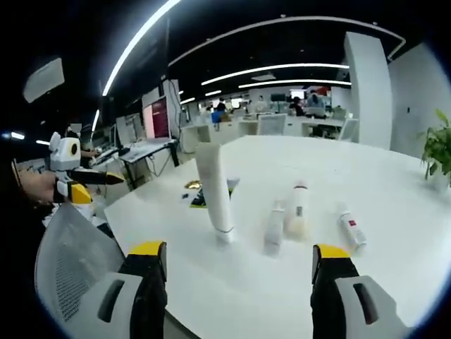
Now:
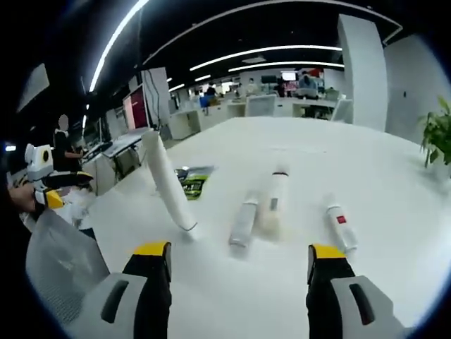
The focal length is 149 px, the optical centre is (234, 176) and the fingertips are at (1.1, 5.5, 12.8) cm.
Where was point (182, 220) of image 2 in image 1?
[222, 223]
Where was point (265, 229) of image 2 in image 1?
[293, 231]
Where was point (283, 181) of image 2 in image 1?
[304, 193]
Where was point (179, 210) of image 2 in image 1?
[223, 212]
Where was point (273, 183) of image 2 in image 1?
[296, 195]
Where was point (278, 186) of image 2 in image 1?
[301, 197]
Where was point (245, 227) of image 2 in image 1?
[277, 229]
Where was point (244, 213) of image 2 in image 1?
[275, 218]
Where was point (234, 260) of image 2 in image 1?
[268, 258]
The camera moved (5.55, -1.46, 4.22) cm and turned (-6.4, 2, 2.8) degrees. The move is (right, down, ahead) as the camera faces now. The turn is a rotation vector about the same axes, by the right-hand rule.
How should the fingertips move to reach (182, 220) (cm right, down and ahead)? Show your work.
Match in image 1: (222, 223)
Lens distortion: too large to triangulate
Depth: about 20.9 cm
Right of the camera: about -7.9 cm
Down from the camera: about 6.6 cm
From the fingertips = (right, down, depth) - fingertips = (-7.9, 6.6, 20.9) - (1.1, 5.5, 12.8) = (-9.0, 1.1, 8.1) cm
Would the fingertips close on that exact spot? no
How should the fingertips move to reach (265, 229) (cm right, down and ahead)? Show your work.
Match in image 1: (293, 231)
Lens distortion: too large to triangulate
Depth: about 22.6 cm
Right of the camera: about 4.9 cm
Down from the camera: about 8.4 cm
From the fingertips = (right, down, depth) - fingertips = (4.9, 8.4, 22.6) - (1.1, 5.5, 12.8) = (3.8, 2.9, 9.8) cm
Would the fingertips close on that exact spot? no
